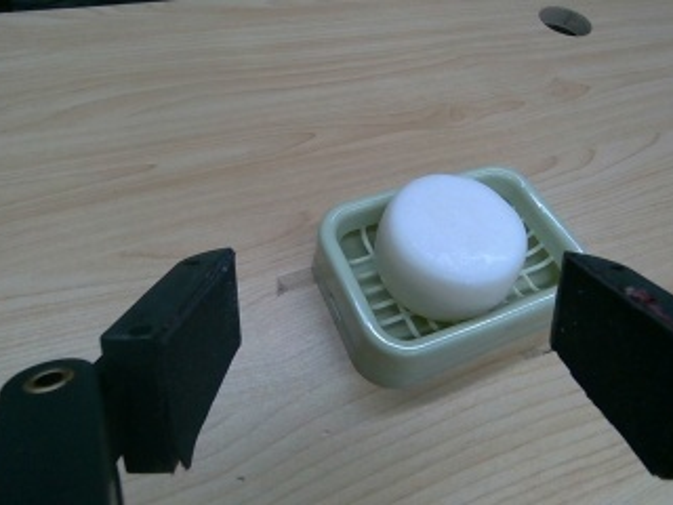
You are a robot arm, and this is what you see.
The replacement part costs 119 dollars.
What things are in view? white soap, green soap dish, tabletop, black gripper fingers
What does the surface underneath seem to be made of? wood or wood laminate
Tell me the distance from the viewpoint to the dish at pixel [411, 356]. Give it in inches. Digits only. 7.2
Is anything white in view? yes
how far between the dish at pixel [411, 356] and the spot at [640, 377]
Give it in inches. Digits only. 4.5
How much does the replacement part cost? 119 dollars
